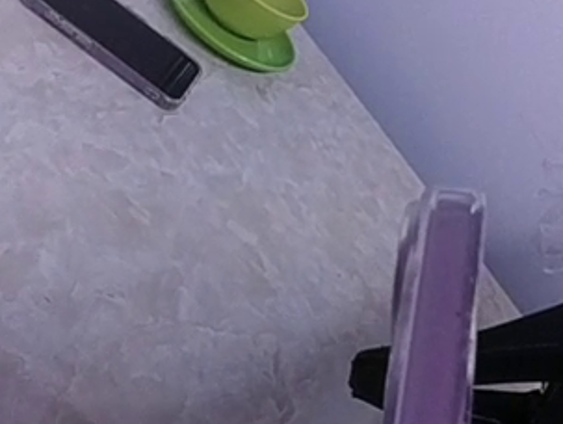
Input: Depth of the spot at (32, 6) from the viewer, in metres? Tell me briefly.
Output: 0.439 m or so.
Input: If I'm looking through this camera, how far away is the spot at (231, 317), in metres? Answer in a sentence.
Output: It's roughly 0.379 m from the lens.
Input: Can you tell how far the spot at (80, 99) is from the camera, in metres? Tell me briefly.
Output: 0.416 m.
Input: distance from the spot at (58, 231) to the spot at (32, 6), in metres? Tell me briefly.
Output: Just about 0.198 m.
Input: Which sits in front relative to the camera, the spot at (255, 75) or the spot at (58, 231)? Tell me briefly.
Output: The spot at (58, 231), by the look of it.
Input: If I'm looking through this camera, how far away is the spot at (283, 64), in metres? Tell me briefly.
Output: 0.623 m from the camera.
